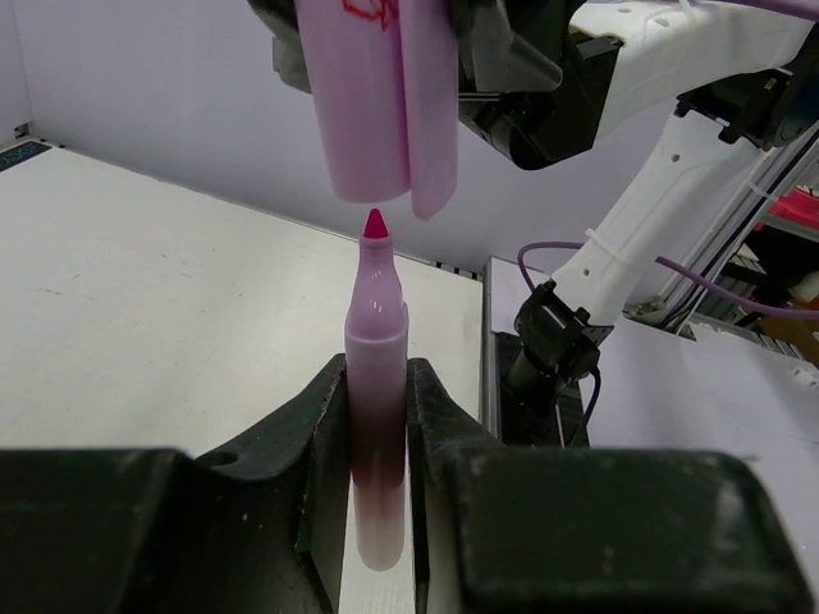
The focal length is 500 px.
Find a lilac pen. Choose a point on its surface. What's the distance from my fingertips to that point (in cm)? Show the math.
Where the fingertips would meet: pixel (381, 368), depth ≈ 14.9 cm
Lilac pen: pixel (376, 326), depth ≈ 10.9 cm
Ahead = object depth − fingertip depth = 10.9 − 14.9 = -4.0 cm
Right of the fingertips ≈ 0.0 cm
Down from the fingertips ≈ -1.3 cm
Distance = √(ahead² + right² + down²) = √((-4.0)² + 0.0² + (-1.3)²) = 4.2 cm
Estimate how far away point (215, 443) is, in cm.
43.8
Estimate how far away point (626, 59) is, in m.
0.258
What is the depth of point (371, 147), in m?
0.075
